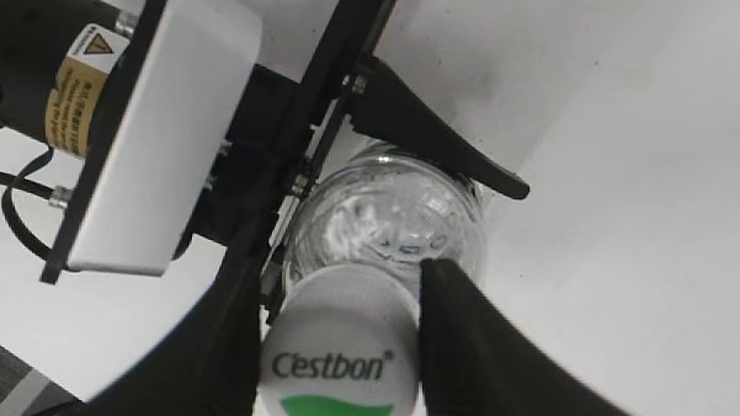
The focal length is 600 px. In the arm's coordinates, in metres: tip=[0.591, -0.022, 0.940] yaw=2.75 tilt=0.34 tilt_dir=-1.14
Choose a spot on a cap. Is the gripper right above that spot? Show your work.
Cap: at (335, 380)
Going straight down, the gripper lands at: (343, 305)
Offset right in the picture ≈ 0.002 m
Offset up in the picture ≈ -0.009 m
Picture right, in the arm's axes = (cos(yaw), sin(yaw)) = (cos(2.75), sin(2.75)) = (-0.924, 0.382)
Picture up, in the arm's axes = (-sin(yaw), cos(yaw)) = (-0.382, -0.924)
Move = offset right * picture right + offset up * picture up = 0.002 * (-0.924, 0.382) + (-0.009) * (-0.382, -0.924) = (0.002, 0.009) m
New position = tip + move = (0.591, -0.022) + (0.002, 0.009) = (0.593, -0.013) m
Distance to move = sqrt(0.002^2 + 0.009^2) = 0.009 m
Lined up (within 0.02 m)? 0.009 < 0.02, so yes
